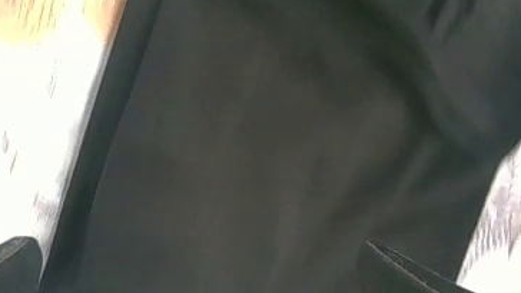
Operator: Should you shift left or right to be lined up with the black cloth at x=348, y=63?
Robot: right
